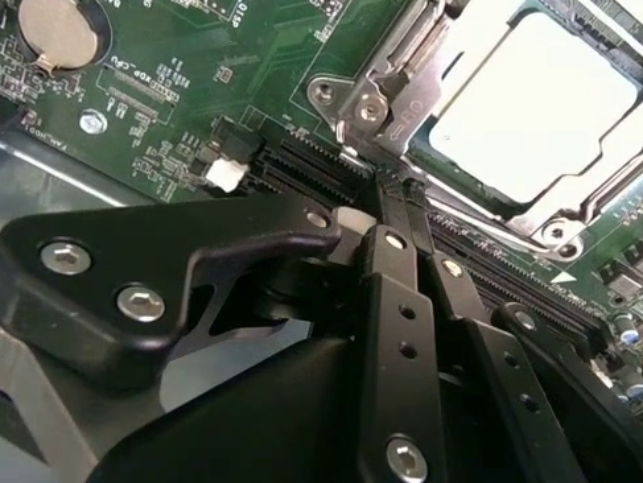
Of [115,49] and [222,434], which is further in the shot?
[115,49]

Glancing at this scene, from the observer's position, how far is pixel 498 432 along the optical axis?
0.079 m

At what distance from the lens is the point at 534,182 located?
0.145 meters

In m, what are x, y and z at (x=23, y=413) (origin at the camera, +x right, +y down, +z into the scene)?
(-0.040, 0.023, 0.073)

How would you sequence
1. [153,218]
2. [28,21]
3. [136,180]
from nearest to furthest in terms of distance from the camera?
[153,218]
[28,21]
[136,180]

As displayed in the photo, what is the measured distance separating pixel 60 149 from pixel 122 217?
0.096 m

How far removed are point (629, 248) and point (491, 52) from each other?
0.085 meters

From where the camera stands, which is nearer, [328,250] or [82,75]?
[328,250]

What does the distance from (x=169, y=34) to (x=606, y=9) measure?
0.111 m

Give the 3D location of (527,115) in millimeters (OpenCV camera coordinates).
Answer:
(54, -33, 133)

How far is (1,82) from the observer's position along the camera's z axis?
0.154 m

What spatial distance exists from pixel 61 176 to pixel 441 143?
114 millimetres

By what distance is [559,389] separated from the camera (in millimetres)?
101

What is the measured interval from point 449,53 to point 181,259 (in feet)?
0.279

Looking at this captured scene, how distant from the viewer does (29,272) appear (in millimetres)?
68

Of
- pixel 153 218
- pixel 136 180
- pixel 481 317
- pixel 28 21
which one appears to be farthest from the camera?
pixel 136 180

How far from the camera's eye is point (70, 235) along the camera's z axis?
3.04 inches

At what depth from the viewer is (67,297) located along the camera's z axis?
0.068 meters

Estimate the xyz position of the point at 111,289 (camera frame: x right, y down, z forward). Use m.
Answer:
(-0.028, 0.006, 0.072)

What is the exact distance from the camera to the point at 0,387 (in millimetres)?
77

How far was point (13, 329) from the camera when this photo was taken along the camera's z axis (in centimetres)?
7.0

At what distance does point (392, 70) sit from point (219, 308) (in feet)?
0.246

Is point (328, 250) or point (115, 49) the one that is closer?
point (328, 250)
